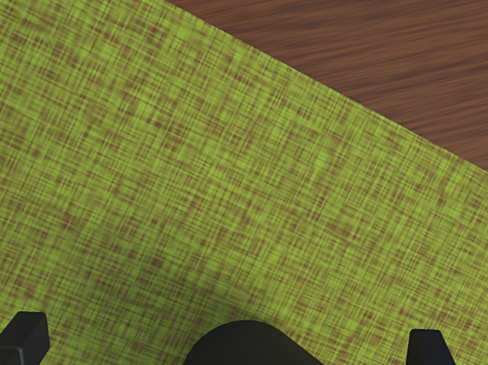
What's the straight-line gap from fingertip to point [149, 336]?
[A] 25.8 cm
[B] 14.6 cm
[B]
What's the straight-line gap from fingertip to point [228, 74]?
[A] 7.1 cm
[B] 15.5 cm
[B]
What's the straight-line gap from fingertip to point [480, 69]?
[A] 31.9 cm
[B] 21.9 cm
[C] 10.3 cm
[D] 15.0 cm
[B]
